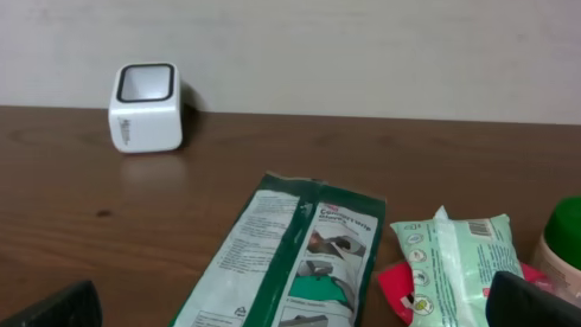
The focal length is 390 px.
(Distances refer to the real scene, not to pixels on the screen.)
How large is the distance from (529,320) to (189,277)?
0.28m

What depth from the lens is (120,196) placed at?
1.380ft

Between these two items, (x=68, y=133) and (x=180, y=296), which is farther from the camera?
(x=68, y=133)

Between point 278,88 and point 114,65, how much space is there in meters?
0.25

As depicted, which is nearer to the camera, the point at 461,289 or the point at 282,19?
the point at 461,289

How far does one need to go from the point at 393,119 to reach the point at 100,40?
0.46 m

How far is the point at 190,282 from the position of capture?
0.32 meters

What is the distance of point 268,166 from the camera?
0.48m

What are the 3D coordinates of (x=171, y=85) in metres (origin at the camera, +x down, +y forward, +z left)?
(-0.102, 0.505, 0.156)

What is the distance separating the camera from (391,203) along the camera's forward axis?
41.4 centimetres

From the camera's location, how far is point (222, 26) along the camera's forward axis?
21.42 inches

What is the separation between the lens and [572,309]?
2.91 inches

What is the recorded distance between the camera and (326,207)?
39.1cm

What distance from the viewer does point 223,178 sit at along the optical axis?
45.4 cm

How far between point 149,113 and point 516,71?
504 millimetres

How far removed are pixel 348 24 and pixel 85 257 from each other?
0.42 meters

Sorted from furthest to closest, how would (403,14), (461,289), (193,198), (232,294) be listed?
(403,14), (193,198), (232,294), (461,289)

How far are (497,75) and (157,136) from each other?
0.48 meters

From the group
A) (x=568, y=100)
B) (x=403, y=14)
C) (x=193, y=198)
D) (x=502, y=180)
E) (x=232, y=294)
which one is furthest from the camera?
(x=568, y=100)

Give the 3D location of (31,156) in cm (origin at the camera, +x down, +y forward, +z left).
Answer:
(-0.8, 49.2, 33.6)

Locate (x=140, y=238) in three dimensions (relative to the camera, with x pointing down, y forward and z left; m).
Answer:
(0.071, 0.361, 0.142)

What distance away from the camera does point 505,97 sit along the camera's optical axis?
569 mm
